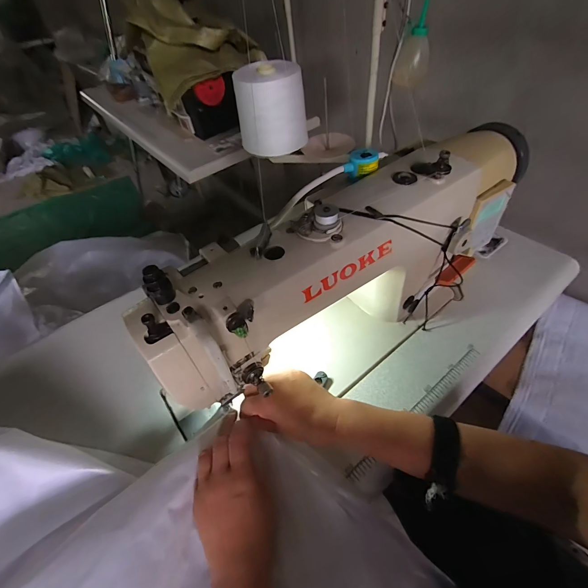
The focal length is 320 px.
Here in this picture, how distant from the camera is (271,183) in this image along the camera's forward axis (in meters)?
1.391

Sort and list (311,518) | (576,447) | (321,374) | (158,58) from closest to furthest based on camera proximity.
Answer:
(311,518) → (321,374) → (576,447) → (158,58)

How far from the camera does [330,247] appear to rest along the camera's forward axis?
0.323m

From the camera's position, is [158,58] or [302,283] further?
[158,58]

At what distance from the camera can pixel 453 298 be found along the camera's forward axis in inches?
21.71

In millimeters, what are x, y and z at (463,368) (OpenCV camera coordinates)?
(247, 108, 460)

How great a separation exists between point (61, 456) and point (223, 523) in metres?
0.209

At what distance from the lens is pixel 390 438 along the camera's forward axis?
331mm

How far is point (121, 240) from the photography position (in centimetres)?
140.5

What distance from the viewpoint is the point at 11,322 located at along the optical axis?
1104 millimetres

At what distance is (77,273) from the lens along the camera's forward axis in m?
1.403

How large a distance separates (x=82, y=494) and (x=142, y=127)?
1.292m

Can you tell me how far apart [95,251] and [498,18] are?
1559 millimetres

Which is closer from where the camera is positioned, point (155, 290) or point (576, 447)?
point (155, 290)

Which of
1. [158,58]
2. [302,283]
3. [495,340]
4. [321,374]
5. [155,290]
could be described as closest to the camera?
[155,290]

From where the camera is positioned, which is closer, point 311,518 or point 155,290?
point 155,290

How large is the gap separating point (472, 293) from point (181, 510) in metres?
0.524

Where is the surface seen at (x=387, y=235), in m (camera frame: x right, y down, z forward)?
(0.106, -0.066, 0.356)

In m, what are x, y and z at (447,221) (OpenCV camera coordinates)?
(0.208, -0.098, 0.427)

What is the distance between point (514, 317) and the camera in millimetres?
527

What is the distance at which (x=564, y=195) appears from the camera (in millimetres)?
949

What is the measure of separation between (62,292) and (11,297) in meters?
0.291

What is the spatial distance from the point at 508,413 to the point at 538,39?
75.5 cm
